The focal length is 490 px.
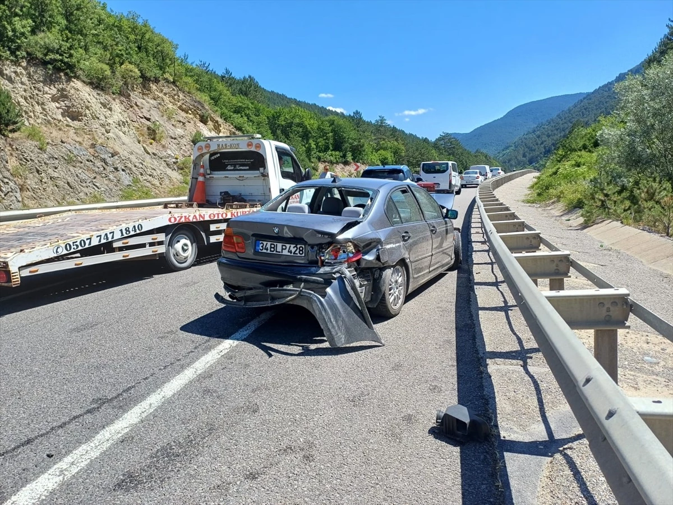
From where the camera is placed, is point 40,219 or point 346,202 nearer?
point 346,202

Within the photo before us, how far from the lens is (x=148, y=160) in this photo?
23453mm

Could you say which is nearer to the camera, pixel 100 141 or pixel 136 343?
pixel 136 343

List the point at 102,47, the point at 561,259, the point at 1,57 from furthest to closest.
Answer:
the point at 102,47 > the point at 1,57 > the point at 561,259

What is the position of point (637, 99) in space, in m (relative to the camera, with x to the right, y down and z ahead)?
(9.13, -4.64, 14.76)

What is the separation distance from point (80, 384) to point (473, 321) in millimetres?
3942

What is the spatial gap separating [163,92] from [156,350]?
27.4m

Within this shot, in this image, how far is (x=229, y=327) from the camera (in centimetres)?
539

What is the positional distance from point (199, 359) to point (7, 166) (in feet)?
53.7

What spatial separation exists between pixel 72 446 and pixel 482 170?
2000 inches

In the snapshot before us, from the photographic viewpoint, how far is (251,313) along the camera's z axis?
5879 mm

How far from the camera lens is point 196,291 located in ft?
23.4

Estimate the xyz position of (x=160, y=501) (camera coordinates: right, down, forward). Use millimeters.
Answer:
(-926, 1306, 2561)

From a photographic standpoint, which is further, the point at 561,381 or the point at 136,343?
the point at 136,343

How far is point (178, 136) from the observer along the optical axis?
1066 inches

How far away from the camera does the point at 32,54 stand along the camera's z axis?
20.3 meters

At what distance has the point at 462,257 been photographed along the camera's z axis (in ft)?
31.2

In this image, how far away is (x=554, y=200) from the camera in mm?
21578

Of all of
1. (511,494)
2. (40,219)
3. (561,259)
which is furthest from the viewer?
(40,219)

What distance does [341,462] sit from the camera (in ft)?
9.40

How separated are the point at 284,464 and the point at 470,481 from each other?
106 cm

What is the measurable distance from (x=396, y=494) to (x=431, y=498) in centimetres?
18

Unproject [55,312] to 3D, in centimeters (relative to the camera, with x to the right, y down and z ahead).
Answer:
(-366, 78, 634)
